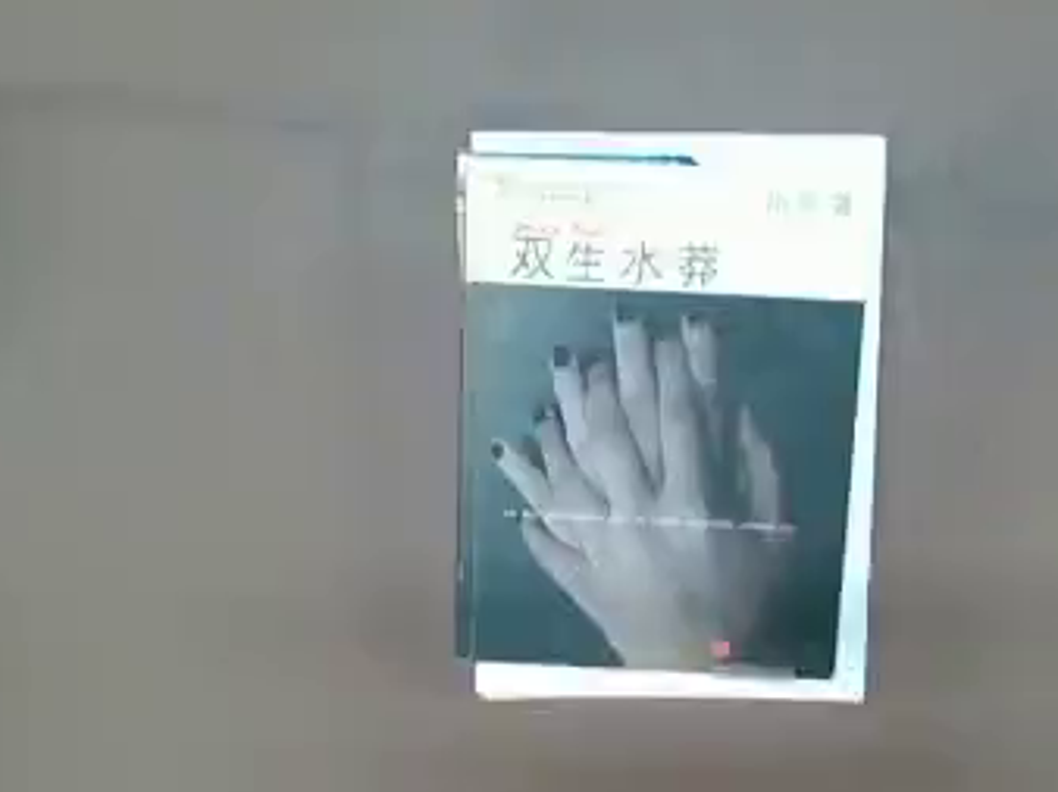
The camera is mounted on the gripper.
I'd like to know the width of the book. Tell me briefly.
About 17 cm.
